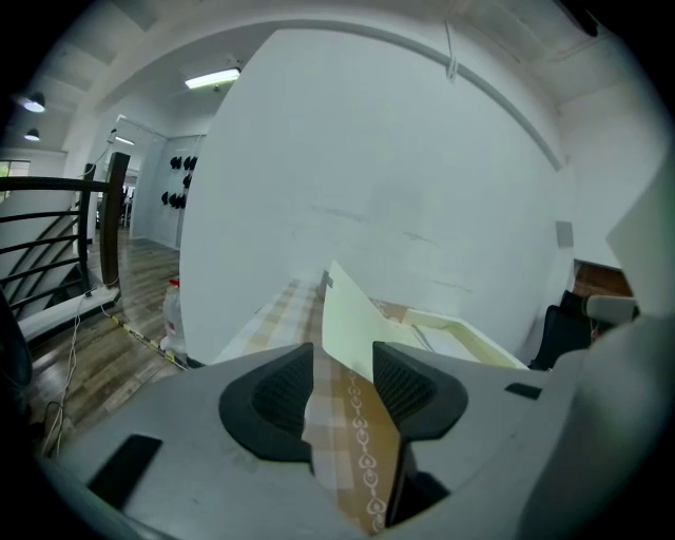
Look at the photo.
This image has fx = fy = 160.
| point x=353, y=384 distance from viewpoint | 21 centimeters |
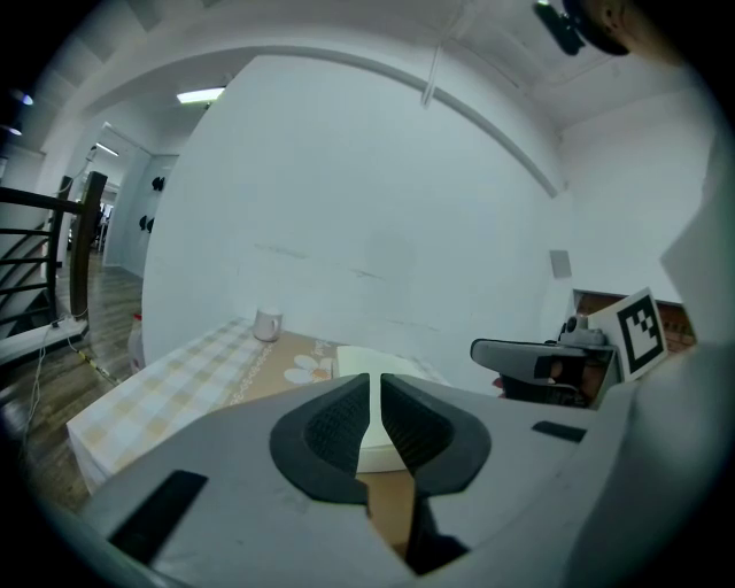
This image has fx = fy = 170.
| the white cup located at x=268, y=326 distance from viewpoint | 47 centimeters |
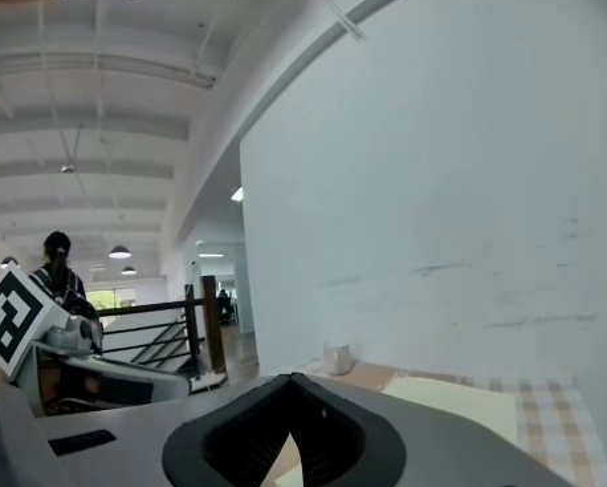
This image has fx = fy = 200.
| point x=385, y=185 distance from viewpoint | 60 centimeters |
